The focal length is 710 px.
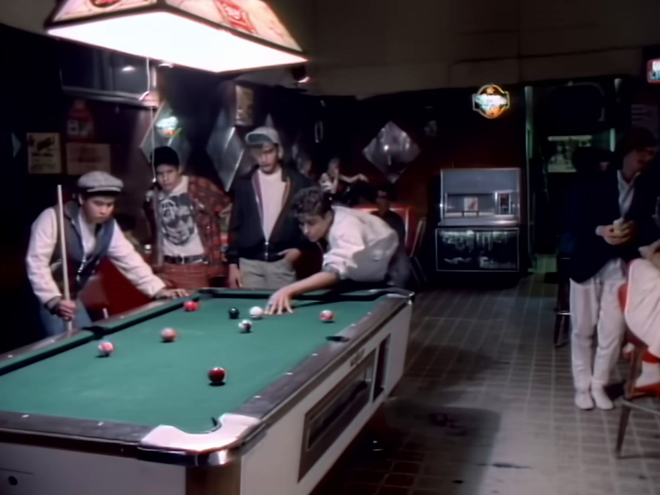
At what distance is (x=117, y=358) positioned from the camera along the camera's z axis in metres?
2.65

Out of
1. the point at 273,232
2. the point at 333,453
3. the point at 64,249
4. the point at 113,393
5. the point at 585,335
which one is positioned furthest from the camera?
the point at 273,232

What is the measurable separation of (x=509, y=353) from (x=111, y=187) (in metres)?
3.34

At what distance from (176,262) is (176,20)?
181 centimetres

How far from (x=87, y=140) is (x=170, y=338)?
1.22m

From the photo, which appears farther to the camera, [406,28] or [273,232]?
[406,28]

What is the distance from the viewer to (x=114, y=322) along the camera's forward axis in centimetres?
315

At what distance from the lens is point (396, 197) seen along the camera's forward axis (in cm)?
886

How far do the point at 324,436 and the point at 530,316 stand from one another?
15.6ft

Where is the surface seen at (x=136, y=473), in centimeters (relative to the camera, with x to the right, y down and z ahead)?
(-47, 55, 172)

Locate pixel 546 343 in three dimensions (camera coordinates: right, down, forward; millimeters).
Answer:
(1771, 783, 5821)

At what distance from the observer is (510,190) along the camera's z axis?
8425 millimetres

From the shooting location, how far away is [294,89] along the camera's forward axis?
304 inches

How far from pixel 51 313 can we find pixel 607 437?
9.32 feet

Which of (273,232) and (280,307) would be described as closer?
(280,307)

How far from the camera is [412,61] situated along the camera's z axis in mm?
8200

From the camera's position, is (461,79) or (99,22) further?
(461,79)

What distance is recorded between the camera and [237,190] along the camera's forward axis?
5333 mm

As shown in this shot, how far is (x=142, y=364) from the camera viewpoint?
101 inches

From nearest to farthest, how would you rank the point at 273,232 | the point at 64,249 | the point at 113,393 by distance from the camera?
the point at 113,393 < the point at 64,249 < the point at 273,232

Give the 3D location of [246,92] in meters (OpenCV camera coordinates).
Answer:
(-0.75, -1.38, 6.34)

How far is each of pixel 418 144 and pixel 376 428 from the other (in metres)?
5.66

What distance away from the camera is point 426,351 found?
5707 millimetres
